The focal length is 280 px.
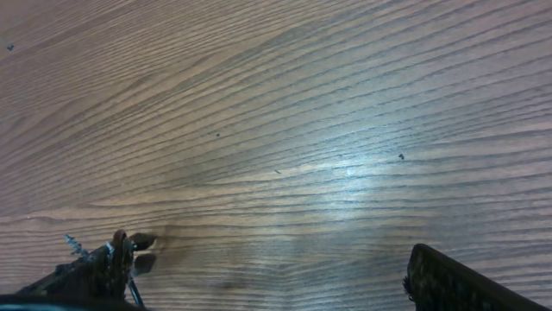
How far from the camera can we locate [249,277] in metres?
0.22

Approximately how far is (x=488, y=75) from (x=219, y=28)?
0.22m

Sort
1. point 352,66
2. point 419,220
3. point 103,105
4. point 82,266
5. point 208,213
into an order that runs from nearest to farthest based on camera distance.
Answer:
point 82,266
point 419,220
point 352,66
point 208,213
point 103,105

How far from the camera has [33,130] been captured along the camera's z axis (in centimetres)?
33.0

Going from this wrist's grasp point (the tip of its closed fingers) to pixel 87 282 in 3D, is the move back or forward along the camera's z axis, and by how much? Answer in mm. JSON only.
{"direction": "back", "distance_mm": 25}

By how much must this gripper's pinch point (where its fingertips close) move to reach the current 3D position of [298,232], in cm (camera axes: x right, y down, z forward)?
(2.0, 2.5, 12.0)

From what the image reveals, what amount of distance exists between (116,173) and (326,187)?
0.21m

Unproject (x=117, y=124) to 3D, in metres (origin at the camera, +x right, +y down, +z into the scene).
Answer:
(-0.162, -0.031, 0.289)

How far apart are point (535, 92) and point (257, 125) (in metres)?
0.19

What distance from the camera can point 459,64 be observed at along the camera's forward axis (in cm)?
19.6

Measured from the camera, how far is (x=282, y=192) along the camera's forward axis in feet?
0.73

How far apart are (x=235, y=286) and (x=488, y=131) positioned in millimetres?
215

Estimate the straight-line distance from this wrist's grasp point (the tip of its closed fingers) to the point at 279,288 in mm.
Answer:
136

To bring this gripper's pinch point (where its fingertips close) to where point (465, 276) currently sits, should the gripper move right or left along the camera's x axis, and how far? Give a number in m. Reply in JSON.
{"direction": "right", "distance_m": 0.048}

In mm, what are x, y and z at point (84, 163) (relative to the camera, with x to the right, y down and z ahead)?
(-202, 10, 296)

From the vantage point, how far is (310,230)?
21.2cm

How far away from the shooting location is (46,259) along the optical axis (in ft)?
0.96

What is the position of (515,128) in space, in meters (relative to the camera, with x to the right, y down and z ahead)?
(0.157, -0.017, 0.180)

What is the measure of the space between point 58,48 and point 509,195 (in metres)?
0.47

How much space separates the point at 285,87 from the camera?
0.771 ft

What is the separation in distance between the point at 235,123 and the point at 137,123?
11.0 cm

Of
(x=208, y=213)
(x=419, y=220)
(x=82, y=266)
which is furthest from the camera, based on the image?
(x=208, y=213)

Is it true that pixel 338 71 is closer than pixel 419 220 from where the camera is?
No

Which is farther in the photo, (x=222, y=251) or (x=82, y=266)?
(x=222, y=251)

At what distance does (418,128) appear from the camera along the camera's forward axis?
0.651 feet

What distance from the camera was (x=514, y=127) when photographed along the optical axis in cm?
18.0

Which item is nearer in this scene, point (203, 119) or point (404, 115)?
point (404, 115)
